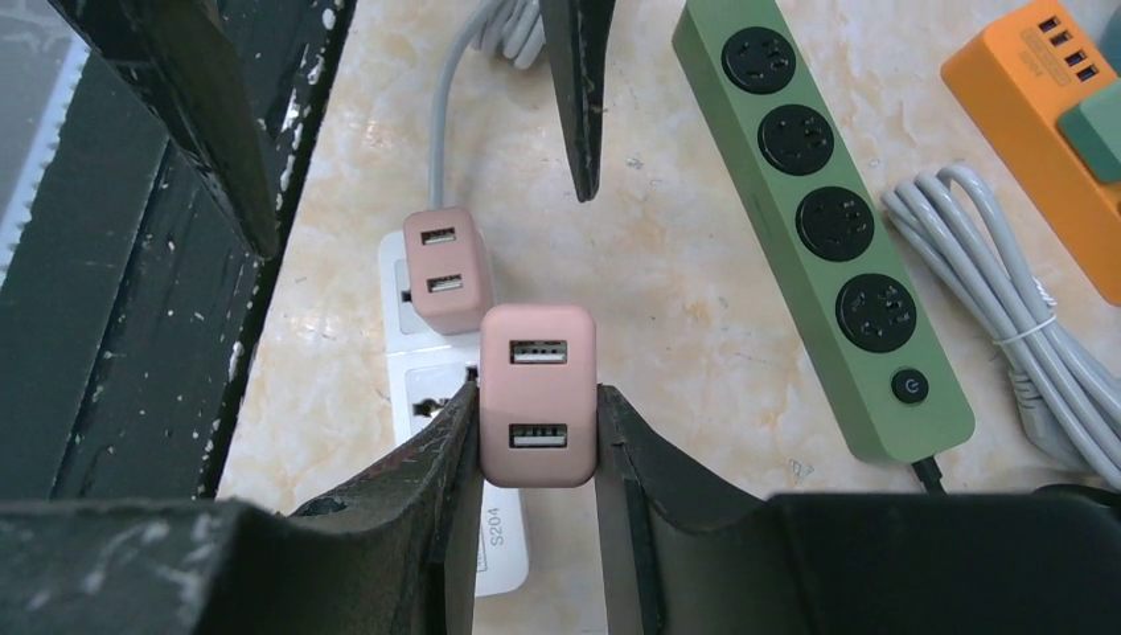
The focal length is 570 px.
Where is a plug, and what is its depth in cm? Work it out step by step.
Position in the image: (538, 336)
Opposite edges: (538, 306), (538, 487)
Size in pixels = 487 - 306 = 181 px
Physical size ≈ 3.8 cm
Distance from the camera = focal length · physical size / size in pixels = 570 · 3.8 / 181 = 12.0 cm
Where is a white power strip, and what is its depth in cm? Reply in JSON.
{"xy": [430, 360], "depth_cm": 24.4}
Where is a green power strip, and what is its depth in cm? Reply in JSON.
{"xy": [881, 364], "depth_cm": 25.2}
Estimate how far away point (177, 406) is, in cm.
26.4
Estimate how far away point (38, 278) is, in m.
0.270
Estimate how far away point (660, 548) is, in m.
0.068
